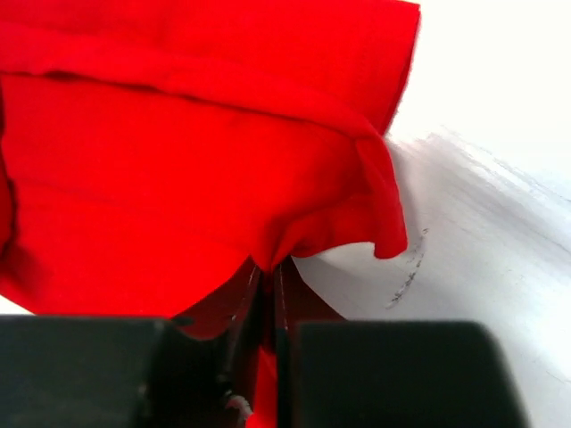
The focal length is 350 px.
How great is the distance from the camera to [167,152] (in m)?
0.151

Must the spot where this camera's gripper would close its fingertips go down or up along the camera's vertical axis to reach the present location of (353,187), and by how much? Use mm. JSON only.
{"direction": "up", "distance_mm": 28}

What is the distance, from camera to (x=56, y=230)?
18.7 cm

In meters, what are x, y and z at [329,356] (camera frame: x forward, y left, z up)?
(0.032, -0.004, -0.013)

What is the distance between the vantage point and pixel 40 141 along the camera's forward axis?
0.172 metres

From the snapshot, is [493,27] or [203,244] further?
[203,244]

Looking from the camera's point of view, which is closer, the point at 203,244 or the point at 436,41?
the point at 436,41

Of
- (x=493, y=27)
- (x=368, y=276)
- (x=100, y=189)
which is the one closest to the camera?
(x=493, y=27)

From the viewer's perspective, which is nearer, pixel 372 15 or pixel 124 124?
pixel 372 15

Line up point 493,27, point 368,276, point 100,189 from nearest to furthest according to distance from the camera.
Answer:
point 493,27
point 368,276
point 100,189

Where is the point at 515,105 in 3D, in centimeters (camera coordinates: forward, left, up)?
(11.4, -7.5, 3.7)

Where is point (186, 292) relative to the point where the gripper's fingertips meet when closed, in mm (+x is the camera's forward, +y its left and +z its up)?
(15, 40, -18)

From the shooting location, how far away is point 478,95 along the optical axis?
0.117 m

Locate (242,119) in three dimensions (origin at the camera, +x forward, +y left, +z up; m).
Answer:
(0.138, 0.017, 0.040)

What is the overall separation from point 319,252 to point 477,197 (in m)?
0.062

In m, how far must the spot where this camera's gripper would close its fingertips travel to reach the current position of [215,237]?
0.026

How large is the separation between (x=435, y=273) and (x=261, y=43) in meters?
0.107

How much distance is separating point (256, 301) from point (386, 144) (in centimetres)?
7.7

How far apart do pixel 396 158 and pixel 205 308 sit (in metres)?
0.087

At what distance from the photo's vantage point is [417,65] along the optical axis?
121 millimetres

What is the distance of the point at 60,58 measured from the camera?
15.0cm

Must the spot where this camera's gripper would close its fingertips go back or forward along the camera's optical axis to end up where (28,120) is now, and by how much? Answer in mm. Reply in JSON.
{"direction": "forward", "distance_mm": 23}

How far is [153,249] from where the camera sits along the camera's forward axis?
167 mm

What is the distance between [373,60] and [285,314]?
88 mm

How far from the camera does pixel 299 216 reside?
13.4cm

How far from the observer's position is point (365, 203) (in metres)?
0.128

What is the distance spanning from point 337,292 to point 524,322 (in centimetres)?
6.9
